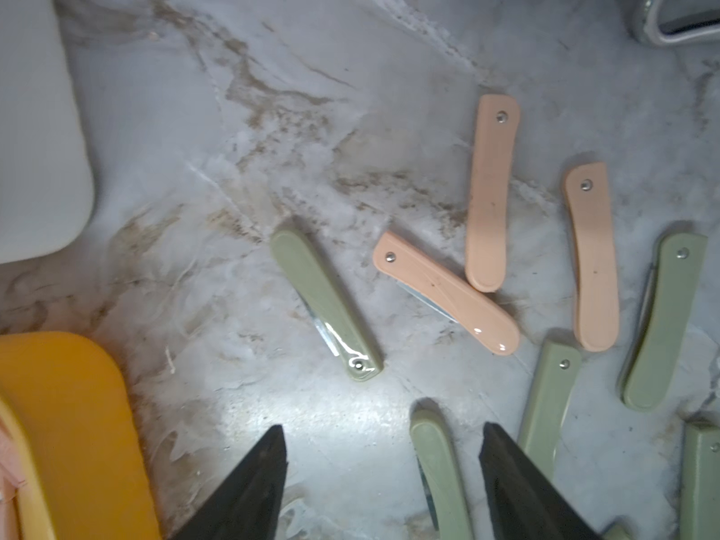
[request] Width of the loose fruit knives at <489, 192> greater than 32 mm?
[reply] No
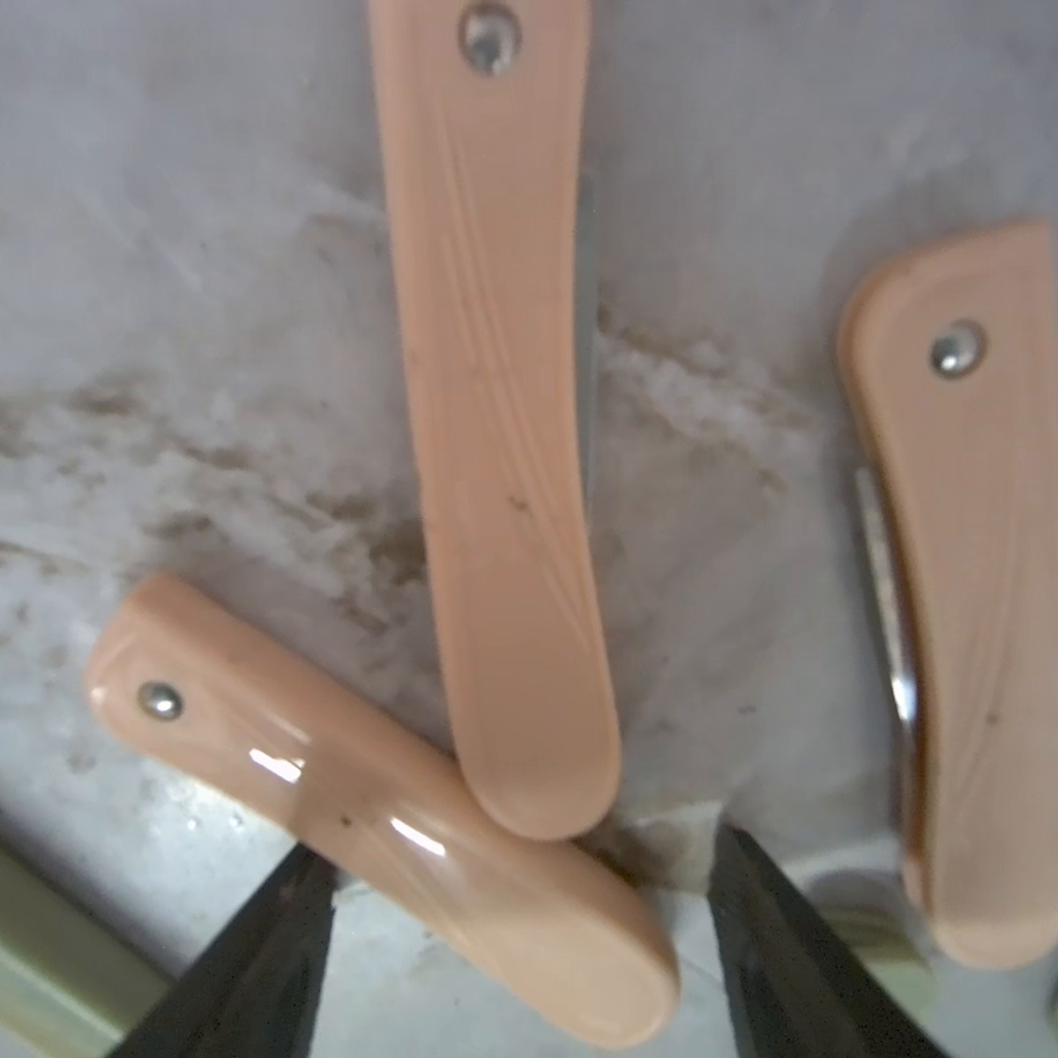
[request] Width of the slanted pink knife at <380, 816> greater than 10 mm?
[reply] Yes
